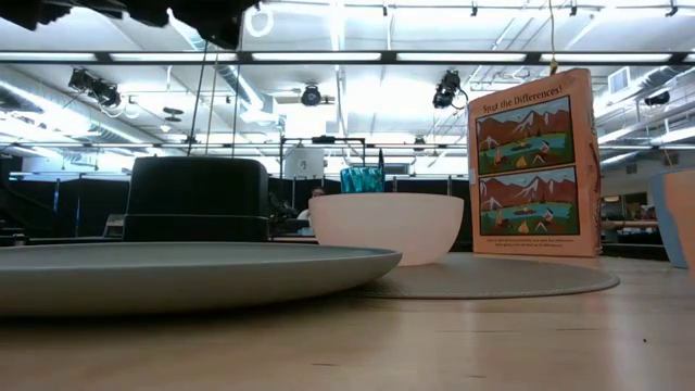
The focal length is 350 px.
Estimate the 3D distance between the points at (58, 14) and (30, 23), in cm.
5.7
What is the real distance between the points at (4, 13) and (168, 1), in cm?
12.3
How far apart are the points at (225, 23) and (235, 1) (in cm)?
9.4
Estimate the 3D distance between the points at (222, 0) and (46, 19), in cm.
19.2
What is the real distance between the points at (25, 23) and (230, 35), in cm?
15.0
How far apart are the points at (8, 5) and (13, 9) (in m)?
0.004
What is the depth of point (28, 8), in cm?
27.0
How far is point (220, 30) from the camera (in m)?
0.317
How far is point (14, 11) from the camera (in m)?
0.262
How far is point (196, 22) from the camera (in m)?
0.252
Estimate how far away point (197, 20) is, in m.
0.250
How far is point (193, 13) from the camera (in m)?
0.250
